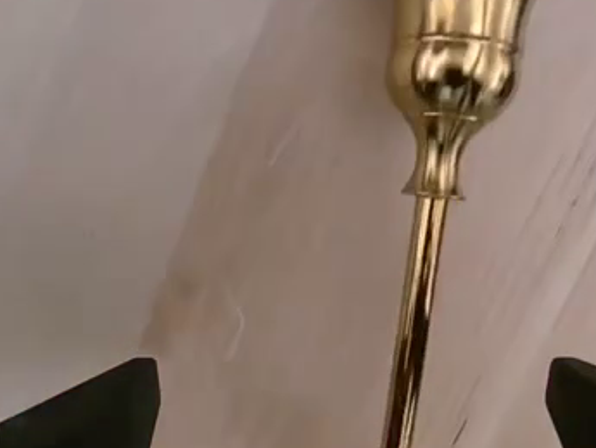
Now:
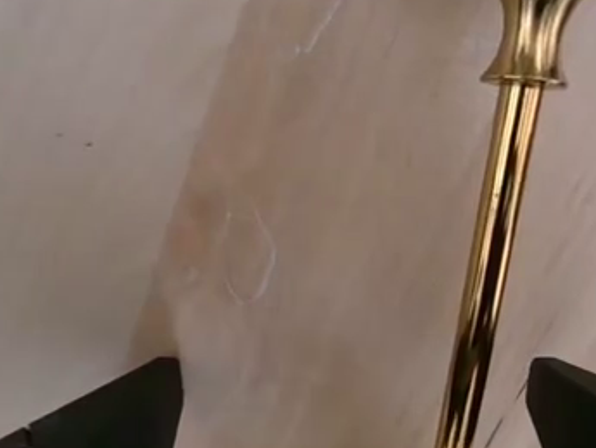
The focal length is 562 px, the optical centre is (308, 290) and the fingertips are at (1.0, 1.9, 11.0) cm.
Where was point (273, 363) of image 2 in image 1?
[238, 417]
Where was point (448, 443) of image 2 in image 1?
out of view
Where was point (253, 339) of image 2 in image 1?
[222, 395]
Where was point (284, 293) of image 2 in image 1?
[248, 358]
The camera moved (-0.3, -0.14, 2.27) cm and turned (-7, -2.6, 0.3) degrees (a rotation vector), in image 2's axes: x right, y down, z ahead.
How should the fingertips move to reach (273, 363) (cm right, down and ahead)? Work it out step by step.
Match in image 1: (238, 417)
Lens distortion: small
With the camera's turn undone = (238, 417) rotated by (7, 2.6, -0.3) degrees = (265, 346)
Parallax in y = 346 - 363 = -17 px
Pixels from centre = 346 - 290 = 56 px
Depth = (focal length * move down - pixels from centre * move ahead) / parallax = (562 * (-0.14) - 56 * 2.27) / (-17) = (-78.68 - 127.12) / (-17) = -205.8 / (-17) = 12.1 cm
Right of the camera = (x - centre x) * depth / focal length = (273 - 308) * 12.1 / 562 = -0.8 cm
Down from the camera = (y - centre y) * depth / focal length = (363 - 290) * 12.1 / 562 = 1.6 cm
From the fingertips = (right, down, depth) - fingertips = (-0.8, 1.6, 12.1) - (1.0, 1.9, 11.0) = (-1.8, -0.3, 1.1) cm
Between the fingers? maybe
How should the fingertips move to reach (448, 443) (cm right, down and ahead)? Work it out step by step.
Match in image 1: out of view, so can't triangulate
Depth by eye: about 9.8 cm
Right of the camera = (x - centre x) * depth / focal length = (448 - 308) * 9.8 / 562 = 2.4 cm
Down from the camera = (y - centre y) * depth / focal length = (443 - 290) * 9.8 / 562 = 2.7 cm
From the fingertips = (right, down, depth) - fingertips = (2.4, 2.7, 9.8) - (1.0, 1.9, 11.0) = (1.4, 0.8, -1.2) cm
Between the fingers? yes
